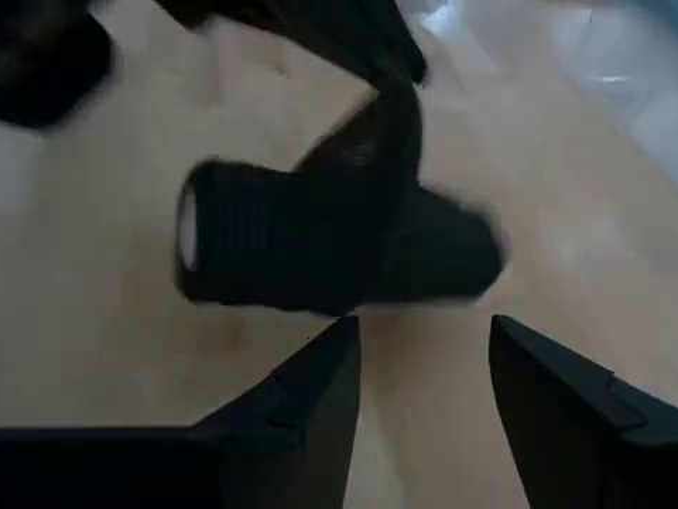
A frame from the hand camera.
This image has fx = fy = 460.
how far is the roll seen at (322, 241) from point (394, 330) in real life Straight line: 7.8 centimetres.
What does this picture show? It shows a dark cylindrical object over a pale tan surface, with black gripper fingers below it and another dark shape reaching over it from the top.
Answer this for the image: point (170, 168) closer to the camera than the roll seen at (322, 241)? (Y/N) N
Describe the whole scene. A dark, roughly cylindrical object is near the middle of a dim, blurry view, with another dark gripper-like shape reaching over it from above. Two black gripper fingers come in from the bottom of the frame. The surface behind is pale and tan, with something shiny and bluish-white in the upper right corner.
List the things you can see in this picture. A dark cylindrical object, two black gripper fingers, a dark shape reaching in from the top, a pale tan surface and something shiny and bluish-white in the corner.
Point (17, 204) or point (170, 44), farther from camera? point (170, 44)
